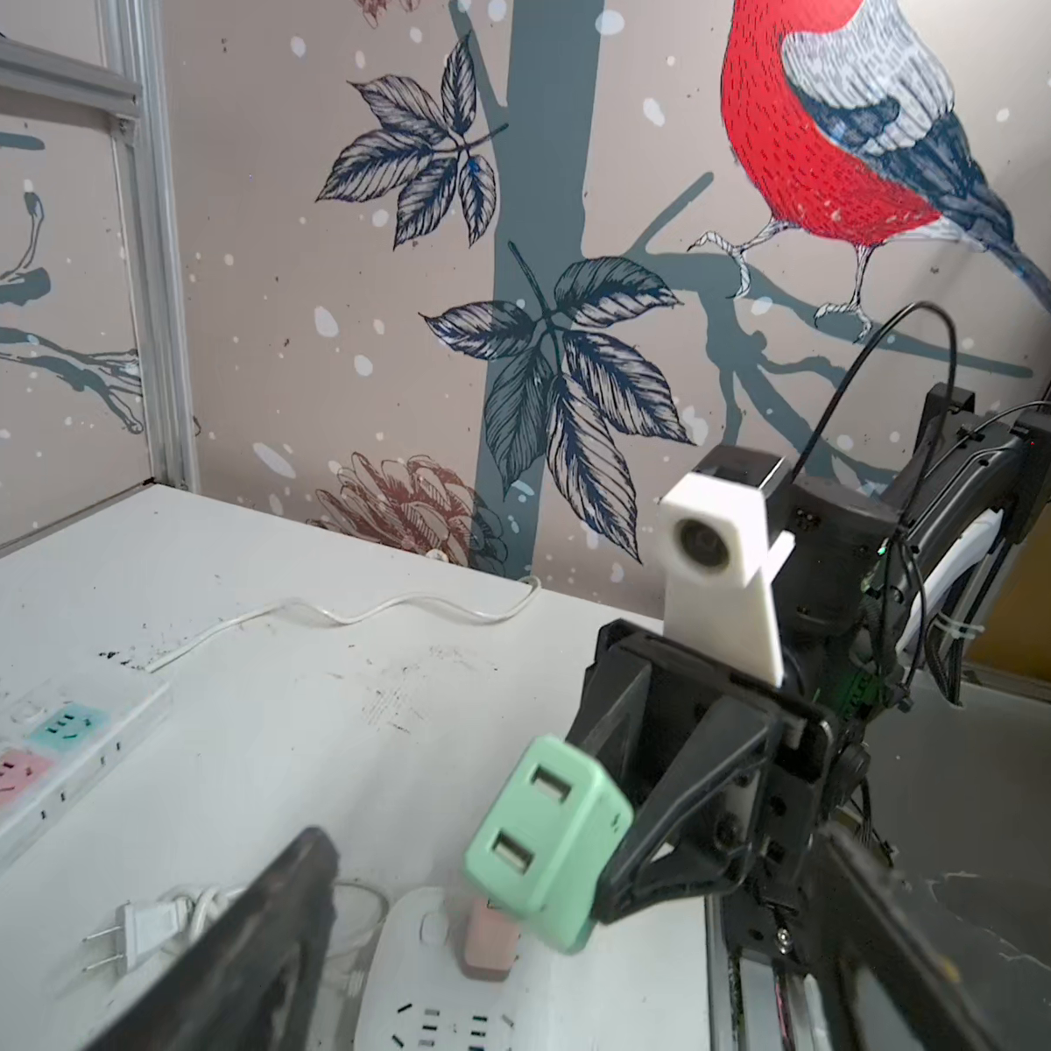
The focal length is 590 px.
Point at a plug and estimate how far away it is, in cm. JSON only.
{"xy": [546, 842], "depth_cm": 15.0}
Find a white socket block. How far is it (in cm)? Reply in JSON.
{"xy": [459, 992], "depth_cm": 31.7}
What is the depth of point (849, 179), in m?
0.550
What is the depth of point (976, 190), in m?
0.542
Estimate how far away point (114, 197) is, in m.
0.662
